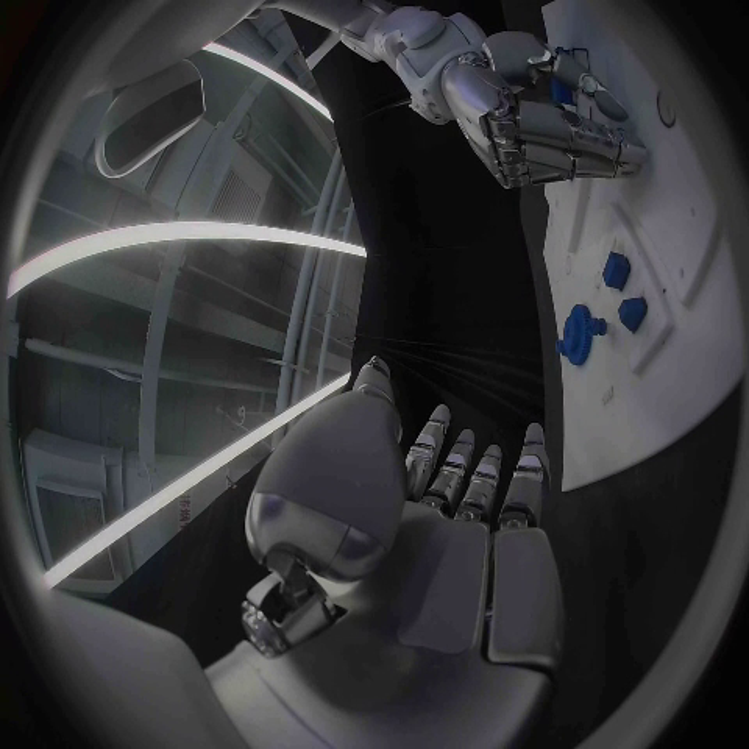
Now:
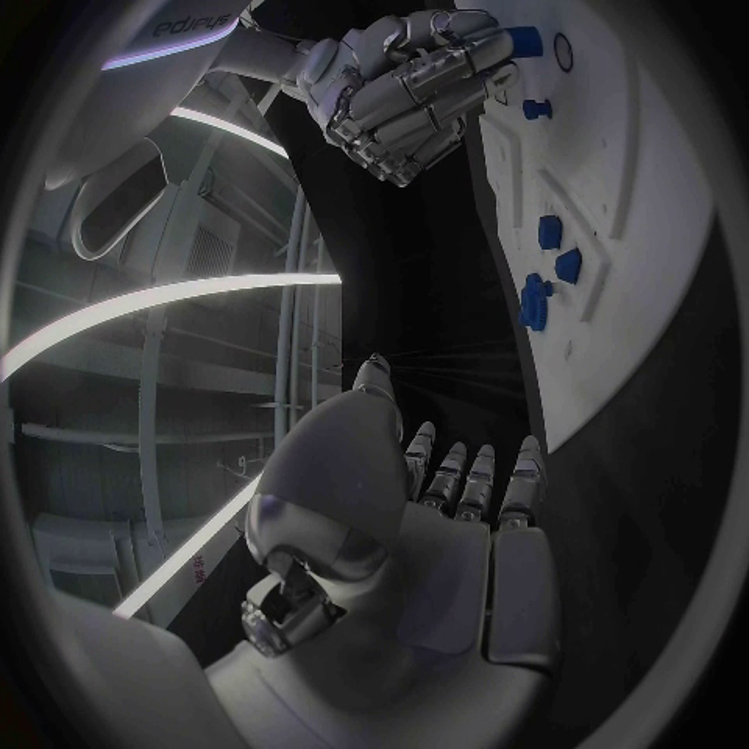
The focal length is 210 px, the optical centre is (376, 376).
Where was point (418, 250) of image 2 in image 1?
[450, 243]
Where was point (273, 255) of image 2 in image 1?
[301, 213]
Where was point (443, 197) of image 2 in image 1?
[484, 196]
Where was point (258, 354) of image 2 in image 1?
[272, 310]
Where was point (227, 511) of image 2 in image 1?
[220, 457]
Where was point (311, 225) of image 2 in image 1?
[343, 192]
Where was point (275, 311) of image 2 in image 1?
[295, 270]
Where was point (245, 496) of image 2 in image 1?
[241, 446]
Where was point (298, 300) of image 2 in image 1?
[320, 264]
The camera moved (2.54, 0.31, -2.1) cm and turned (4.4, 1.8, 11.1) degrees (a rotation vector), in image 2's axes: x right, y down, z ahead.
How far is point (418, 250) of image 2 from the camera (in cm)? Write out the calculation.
In image 1: (450, 243)
Lens distortion: too large to triangulate
Depth by eye ≈ 143.1 cm
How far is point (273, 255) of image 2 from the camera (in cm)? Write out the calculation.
In image 1: (301, 213)
Lens distortion: too large to triangulate
Depth by eye ≈ 247.1 cm
